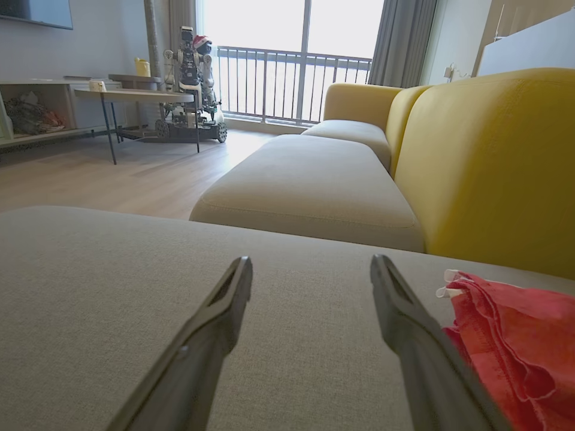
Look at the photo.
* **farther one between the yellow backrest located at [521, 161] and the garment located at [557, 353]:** the yellow backrest
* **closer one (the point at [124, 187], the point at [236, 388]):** the point at [236, 388]
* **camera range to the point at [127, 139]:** 267.7cm
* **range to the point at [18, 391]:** 22.1cm
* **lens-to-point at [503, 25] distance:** 128.1cm
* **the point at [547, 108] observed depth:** 44.0cm
